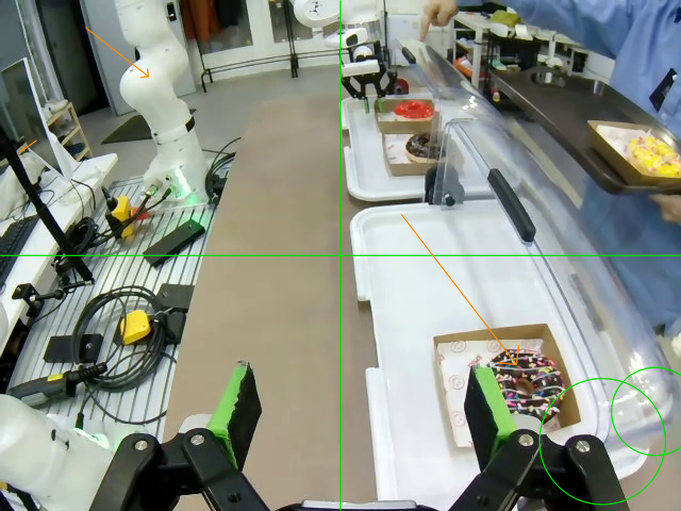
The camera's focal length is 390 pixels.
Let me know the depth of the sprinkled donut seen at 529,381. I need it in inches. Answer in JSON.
{"value_in": 14.2}
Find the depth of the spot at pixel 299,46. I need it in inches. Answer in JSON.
{"value_in": 144.6}
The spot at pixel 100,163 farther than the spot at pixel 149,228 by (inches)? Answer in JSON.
{"value_in": 6.4}
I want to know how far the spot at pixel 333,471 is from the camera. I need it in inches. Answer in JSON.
{"value_in": 13.8}
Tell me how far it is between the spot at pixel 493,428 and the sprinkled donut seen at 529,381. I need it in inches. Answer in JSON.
{"value_in": 12.3}
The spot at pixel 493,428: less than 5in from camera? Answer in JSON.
{"value": true}
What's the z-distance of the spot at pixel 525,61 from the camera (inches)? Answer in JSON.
{"value_in": 106.4}
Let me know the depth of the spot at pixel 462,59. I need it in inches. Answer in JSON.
{"value_in": 118.8}
